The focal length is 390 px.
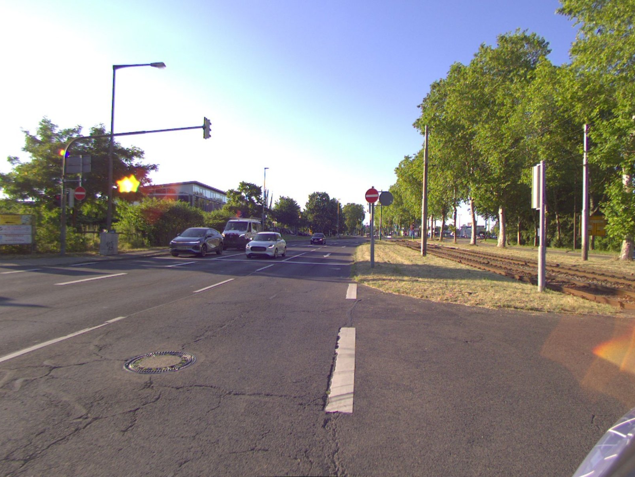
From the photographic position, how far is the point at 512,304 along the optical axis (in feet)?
27.4

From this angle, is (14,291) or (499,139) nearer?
(14,291)

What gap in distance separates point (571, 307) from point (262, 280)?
25.2 ft

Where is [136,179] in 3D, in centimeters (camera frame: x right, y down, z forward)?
(-1063, -334, 2275)

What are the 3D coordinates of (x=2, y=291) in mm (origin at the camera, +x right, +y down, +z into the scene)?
(-7017, 1148, 8576)

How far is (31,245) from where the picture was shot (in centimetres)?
1781

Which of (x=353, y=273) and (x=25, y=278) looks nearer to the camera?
(x=25, y=278)

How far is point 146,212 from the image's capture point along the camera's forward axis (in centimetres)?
2942

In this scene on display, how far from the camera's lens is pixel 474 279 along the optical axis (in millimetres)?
12055

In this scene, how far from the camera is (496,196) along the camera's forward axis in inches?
1592

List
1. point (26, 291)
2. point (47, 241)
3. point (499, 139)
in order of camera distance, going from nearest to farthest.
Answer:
point (26, 291) < point (47, 241) < point (499, 139)

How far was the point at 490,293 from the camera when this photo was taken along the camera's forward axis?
30.5 feet

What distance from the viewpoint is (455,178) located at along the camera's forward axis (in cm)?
5442

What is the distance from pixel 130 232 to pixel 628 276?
27.6 meters

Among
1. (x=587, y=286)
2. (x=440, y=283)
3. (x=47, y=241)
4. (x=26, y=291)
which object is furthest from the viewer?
(x=47, y=241)

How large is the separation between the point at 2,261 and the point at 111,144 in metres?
8.62

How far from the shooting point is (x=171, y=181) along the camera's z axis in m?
71.6

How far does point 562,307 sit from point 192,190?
7020cm

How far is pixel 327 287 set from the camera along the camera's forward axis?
1089 centimetres

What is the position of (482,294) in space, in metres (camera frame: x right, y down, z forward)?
(3.84, 1.25, 9.32)

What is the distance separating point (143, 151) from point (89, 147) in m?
3.46

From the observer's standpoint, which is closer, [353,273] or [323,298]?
[323,298]

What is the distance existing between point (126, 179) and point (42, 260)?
875 cm
